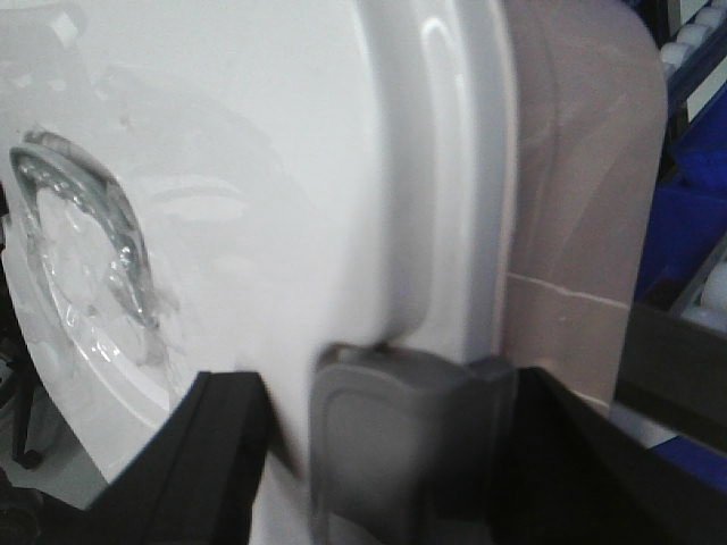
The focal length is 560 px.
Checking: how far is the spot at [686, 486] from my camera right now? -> Somewhere near 0.070 m.
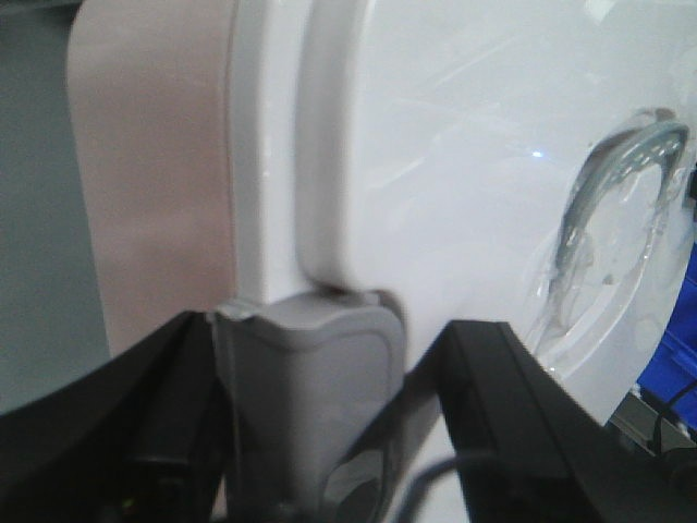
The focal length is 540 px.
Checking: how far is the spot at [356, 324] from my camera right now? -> Somewhere near 0.097 m.
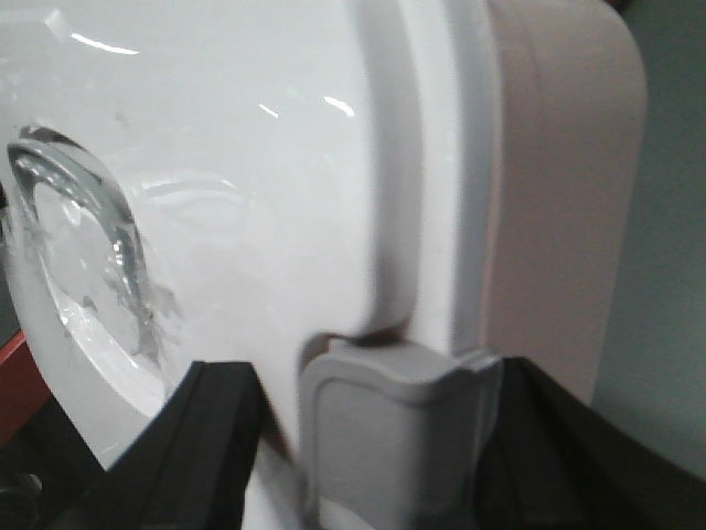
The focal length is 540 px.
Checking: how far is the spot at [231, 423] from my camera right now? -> Somewhere near 0.089 m.
